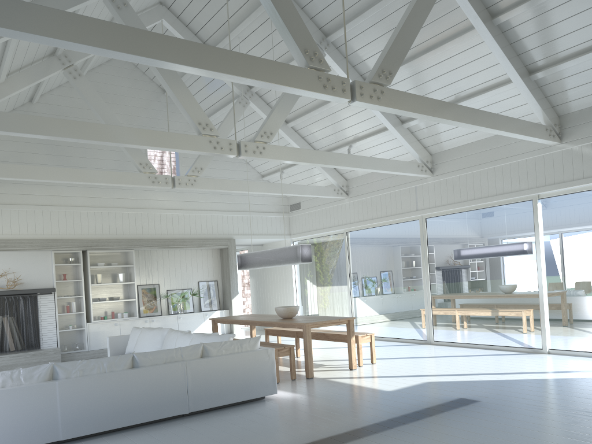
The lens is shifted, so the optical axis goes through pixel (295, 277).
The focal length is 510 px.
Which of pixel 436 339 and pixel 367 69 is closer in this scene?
pixel 367 69

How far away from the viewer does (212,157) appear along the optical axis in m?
9.26

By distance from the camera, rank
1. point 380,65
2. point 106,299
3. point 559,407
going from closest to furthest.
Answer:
point 559,407 < point 380,65 < point 106,299

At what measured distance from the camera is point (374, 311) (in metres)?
10.7

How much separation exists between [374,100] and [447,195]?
4.27m

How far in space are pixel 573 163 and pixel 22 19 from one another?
6.93m

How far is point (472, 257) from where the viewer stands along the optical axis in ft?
28.5

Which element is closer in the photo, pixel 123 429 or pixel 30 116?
pixel 123 429

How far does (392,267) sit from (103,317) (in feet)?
19.6

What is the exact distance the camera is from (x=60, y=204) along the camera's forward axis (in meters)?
9.87

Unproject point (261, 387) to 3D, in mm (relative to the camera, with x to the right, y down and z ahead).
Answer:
(-388, 1230, 5744)

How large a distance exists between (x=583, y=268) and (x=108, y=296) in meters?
8.83

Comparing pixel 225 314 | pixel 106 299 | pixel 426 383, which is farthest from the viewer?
pixel 225 314

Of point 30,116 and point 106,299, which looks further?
point 106,299

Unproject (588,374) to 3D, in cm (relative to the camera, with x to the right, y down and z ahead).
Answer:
(351, 116, 611)

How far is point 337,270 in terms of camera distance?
11.7 meters

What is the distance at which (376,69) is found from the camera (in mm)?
5271

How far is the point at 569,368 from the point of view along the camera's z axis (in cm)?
652

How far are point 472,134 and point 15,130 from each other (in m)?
6.65

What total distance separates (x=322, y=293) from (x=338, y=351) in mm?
3020

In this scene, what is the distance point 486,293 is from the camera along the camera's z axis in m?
8.51

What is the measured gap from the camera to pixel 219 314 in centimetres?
1182

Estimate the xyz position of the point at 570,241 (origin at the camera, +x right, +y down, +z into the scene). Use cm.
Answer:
(398, -53, 738)
